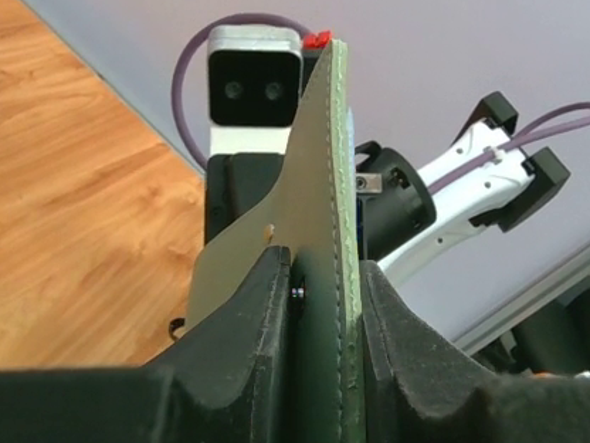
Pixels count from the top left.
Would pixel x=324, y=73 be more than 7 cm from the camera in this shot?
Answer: yes
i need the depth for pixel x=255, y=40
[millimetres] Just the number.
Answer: 269
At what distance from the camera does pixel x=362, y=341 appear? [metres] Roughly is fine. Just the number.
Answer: 0.10
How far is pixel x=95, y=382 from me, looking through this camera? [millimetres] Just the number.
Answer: 35
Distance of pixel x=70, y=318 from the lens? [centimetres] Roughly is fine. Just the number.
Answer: 63
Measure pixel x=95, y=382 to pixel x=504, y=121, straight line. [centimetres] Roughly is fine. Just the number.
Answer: 48
